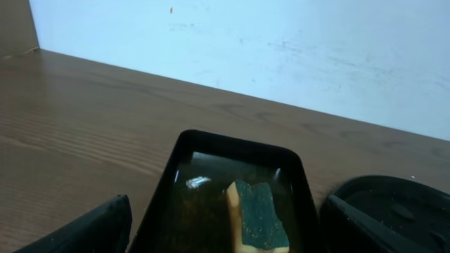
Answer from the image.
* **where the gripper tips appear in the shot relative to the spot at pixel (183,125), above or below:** below
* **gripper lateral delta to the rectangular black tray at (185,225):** 46 mm left
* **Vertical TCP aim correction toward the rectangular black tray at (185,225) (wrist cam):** down
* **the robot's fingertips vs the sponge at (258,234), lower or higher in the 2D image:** higher
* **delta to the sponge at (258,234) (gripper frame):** 33 mm right; 132 mm down; 92 mm forward
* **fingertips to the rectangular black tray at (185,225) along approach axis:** 112 mm
